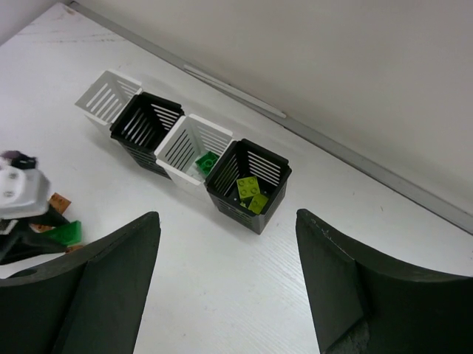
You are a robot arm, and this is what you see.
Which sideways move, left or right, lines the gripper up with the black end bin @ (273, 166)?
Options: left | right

right

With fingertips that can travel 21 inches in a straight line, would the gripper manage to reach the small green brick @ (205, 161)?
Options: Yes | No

Yes

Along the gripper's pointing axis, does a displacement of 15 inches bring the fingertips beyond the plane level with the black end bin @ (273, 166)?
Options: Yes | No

Yes

